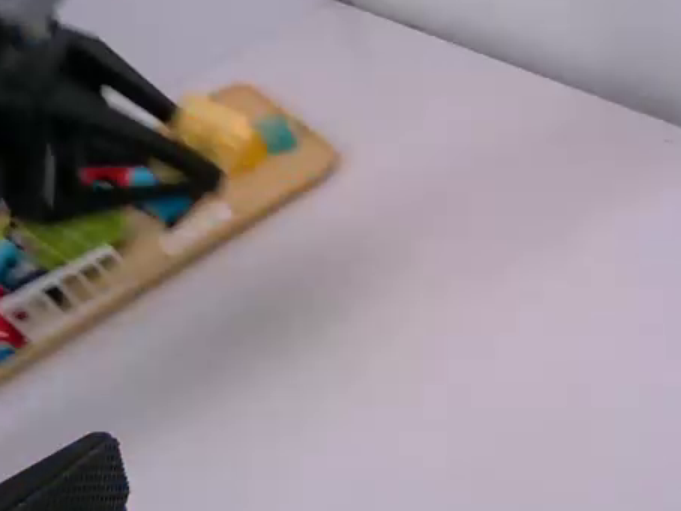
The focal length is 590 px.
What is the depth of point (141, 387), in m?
0.414
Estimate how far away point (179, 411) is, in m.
0.390
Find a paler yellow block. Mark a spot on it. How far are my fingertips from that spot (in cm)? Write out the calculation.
Where the fingertips would meet: pixel (405, 462), depth ≈ 9.5 cm
Paler yellow block: pixel (216, 131), depth ≈ 28.4 cm
Ahead = object depth - fingertip depth = 28.4 - 9.5 = 18.9 cm
Right of the fingertips ≈ -9.0 cm
Down from the fingertips ≈ -9.1 cm
Distance = sqrt(ahead^2 + right^2 + down^2) = sqrt(18.9^2 + (-9.0)^2 + (-9.1)^2) = 22.8 cm
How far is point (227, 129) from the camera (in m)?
0.286
